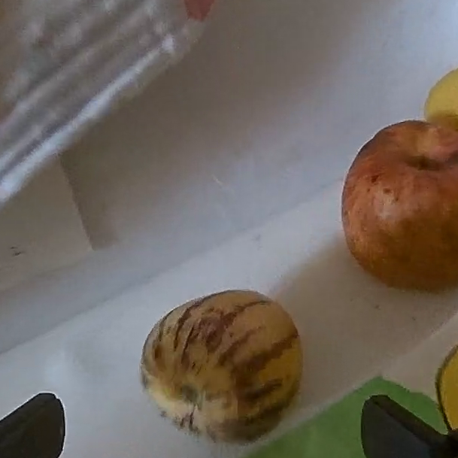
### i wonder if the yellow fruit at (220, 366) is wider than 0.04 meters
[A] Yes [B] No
[A]

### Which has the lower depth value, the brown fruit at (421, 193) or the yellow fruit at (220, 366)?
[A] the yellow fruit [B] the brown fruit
[A]

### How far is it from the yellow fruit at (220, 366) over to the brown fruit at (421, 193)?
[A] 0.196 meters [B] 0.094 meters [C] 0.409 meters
[B]

